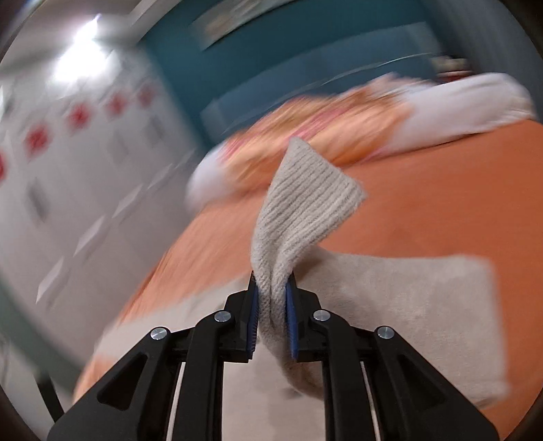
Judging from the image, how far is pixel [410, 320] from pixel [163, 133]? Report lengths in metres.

2.04 metres

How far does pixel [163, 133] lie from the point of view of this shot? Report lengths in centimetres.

162 centimetres

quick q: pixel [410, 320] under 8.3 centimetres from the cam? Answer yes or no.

no

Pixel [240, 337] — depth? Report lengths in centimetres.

7 centimetres

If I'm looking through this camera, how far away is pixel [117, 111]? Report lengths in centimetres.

118 centimetres

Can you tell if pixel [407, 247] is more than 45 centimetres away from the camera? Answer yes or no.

no

